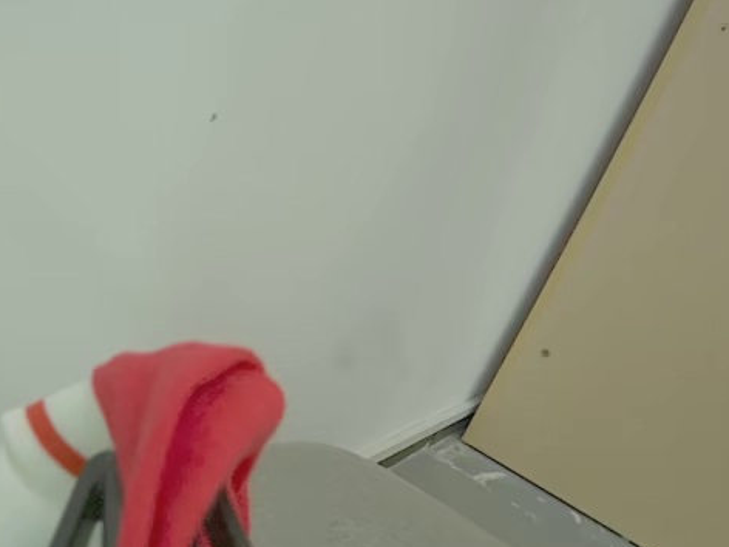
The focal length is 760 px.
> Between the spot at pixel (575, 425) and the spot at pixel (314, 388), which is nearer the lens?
spot at pixel (314, 388)
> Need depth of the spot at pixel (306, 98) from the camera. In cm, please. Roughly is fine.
69
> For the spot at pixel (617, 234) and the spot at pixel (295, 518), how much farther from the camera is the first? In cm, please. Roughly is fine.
76
